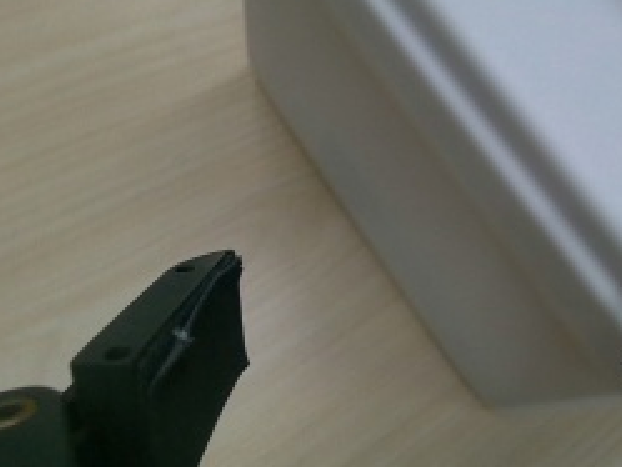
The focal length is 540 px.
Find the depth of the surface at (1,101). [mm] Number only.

263

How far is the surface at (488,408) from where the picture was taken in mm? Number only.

236

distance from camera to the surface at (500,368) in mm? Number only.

203

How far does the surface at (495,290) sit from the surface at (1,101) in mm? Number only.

230

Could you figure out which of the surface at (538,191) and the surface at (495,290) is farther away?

surface at (495,290)

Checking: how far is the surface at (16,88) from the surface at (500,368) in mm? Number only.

245

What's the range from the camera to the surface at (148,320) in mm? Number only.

77

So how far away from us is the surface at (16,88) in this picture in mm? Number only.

266

